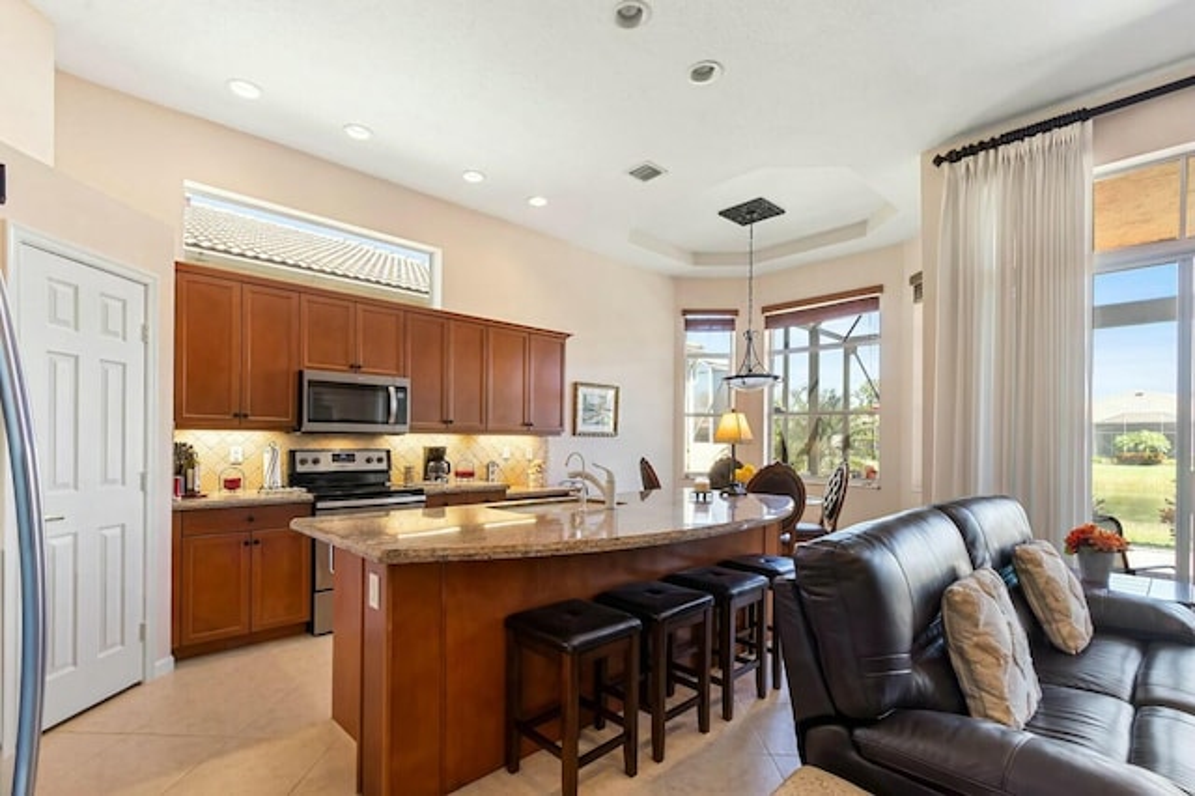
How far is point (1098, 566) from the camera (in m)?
2.80
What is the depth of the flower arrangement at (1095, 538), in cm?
280.7
